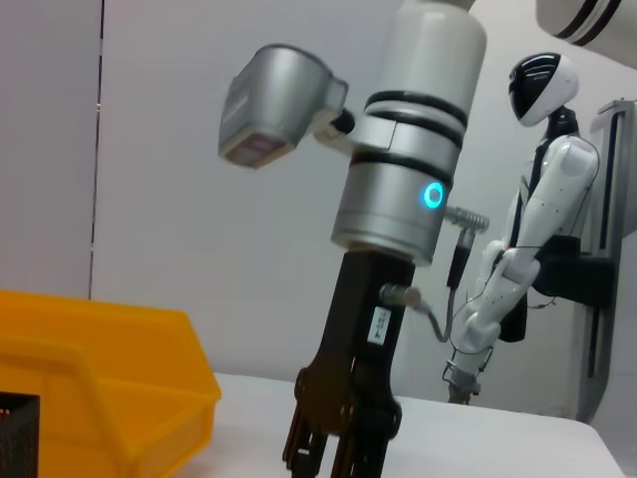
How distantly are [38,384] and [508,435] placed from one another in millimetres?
451

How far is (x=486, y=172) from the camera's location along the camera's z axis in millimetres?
2598

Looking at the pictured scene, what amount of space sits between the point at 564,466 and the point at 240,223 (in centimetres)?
44.3

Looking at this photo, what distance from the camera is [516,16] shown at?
2562mm

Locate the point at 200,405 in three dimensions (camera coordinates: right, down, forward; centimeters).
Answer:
(-8.7, 12.2, 49.5)

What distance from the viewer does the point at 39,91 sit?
729 millimetres

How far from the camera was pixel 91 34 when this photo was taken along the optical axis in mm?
827

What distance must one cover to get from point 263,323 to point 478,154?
1941mm

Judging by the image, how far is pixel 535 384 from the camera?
2.660 m

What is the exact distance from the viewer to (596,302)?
6.562ft

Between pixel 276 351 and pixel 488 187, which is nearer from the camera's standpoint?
pixel 276 351

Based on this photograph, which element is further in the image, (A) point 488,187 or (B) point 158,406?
(A) point 488,187

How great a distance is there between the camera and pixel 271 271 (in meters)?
0.826

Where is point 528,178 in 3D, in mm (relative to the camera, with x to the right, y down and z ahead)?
(619, -180, 2023)

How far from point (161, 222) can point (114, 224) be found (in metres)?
0.062

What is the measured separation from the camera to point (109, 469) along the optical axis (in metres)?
0.403

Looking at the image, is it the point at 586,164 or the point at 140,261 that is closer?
the point at 140,261
